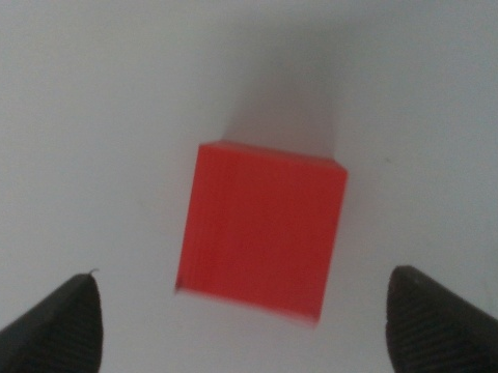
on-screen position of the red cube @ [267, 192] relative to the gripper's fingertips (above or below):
above
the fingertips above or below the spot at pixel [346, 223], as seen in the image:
below
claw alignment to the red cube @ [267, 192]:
right by 0.9 centimetres / up by 1.4 centimetres
